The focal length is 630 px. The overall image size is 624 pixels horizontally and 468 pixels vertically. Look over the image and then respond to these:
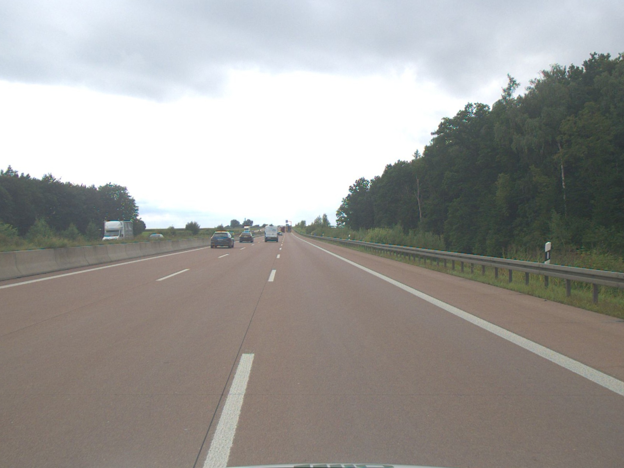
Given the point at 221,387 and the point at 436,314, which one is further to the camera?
the point at 436,314

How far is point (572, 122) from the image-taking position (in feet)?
231

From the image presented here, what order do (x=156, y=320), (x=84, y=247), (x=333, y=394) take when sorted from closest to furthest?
(x=333, y=394) < (x=156, y=320) < (x=84, y=247)

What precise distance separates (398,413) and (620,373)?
316 cm

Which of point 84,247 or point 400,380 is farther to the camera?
point 84,247

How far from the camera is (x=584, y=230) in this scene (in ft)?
247

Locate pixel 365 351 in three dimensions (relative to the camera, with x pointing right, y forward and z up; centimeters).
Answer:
(69, 815, -145)

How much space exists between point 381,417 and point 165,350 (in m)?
3.79

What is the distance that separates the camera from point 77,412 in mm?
5350

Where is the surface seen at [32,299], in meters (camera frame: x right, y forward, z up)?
(-6.21, 13.99, -1.40)

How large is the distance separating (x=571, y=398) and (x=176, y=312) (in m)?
7.93

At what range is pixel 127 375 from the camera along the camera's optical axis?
670cm

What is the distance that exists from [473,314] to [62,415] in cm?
844

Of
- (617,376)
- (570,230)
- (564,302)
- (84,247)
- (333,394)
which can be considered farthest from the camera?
(570,230)

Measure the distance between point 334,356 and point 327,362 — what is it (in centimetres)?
33

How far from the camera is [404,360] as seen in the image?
7.64 metres

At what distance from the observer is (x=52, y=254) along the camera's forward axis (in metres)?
23.6

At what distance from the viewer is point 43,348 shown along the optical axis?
8.24 m

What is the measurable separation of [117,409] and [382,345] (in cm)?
412

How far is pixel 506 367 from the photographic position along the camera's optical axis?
24.1ft

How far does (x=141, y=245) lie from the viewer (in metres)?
38.1

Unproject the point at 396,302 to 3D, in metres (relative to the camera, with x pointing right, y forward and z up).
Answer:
(1.87, 13.91, -1.45)

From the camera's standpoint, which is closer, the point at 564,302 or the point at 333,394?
the point at 333,394
